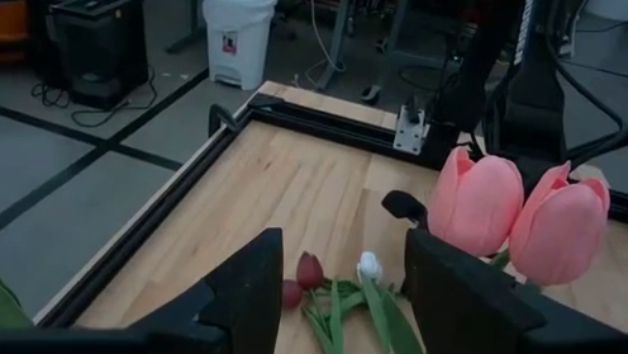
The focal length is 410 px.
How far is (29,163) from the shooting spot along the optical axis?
1.88m

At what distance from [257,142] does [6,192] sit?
5.040ft

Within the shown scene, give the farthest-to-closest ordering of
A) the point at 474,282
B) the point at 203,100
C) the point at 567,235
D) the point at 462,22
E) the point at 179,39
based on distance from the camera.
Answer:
the point at 179,39, the point at 462,22, the point at 203,100, the point at 567,235, the point at 474,282

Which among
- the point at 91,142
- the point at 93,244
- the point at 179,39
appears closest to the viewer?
the point at 93,244

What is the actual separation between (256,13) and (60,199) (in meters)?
1.50

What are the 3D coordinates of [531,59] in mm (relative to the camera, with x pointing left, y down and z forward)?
(-234, -127, 439)

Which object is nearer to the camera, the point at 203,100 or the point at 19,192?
the point at 19,192

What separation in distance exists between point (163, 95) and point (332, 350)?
2439 mm

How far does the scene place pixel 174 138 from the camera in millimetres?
2220

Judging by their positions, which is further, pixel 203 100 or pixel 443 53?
pixel 443 53

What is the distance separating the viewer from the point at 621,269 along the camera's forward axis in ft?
2.07

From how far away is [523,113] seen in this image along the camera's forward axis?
43.6 centimetres

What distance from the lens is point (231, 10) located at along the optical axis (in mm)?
2445

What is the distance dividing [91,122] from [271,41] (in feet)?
5.70

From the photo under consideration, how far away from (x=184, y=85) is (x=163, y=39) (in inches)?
27.66

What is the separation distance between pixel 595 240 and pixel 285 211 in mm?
493

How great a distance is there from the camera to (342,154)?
77.3 cm

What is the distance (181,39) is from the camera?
319.5cm

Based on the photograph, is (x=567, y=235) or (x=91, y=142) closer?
(x=567, y=235)

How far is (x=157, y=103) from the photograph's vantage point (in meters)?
2.49

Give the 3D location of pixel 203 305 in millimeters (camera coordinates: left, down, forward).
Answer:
(18, 20, 65)

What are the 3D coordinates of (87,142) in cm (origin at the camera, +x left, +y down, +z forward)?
(115.2, -17.4, 207.4)

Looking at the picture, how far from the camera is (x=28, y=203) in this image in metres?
1.69
